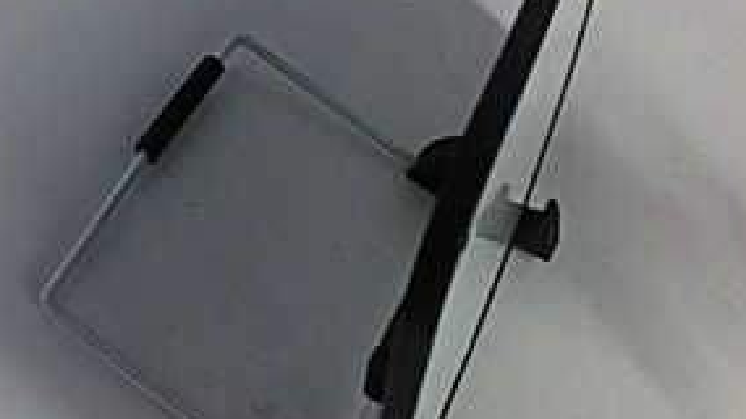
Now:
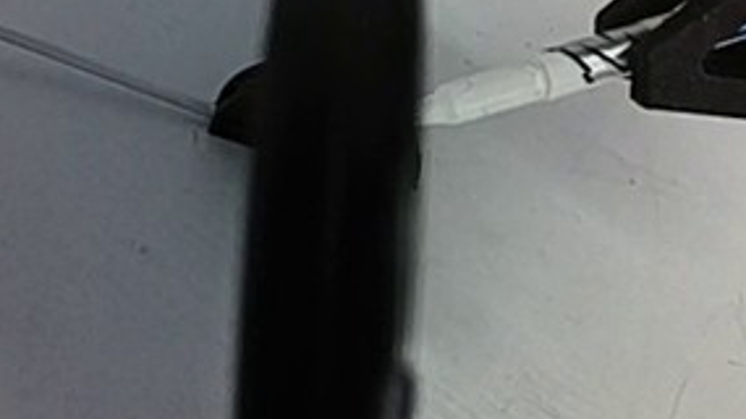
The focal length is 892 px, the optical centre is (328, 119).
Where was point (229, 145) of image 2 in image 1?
[419, 190]
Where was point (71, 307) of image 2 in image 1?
[275, 270]
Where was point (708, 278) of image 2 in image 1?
out of view
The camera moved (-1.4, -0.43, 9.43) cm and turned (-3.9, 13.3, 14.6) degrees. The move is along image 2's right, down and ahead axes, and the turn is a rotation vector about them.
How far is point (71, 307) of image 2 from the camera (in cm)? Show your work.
In image 1: (275, 270)
Lens distortion: too large to triangulate
Depth by eye ≈ 24.4 cm
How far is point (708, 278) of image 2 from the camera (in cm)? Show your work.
In image 1: out of view, so can't triangulate
Depth by eye ≈ 36.0 cm
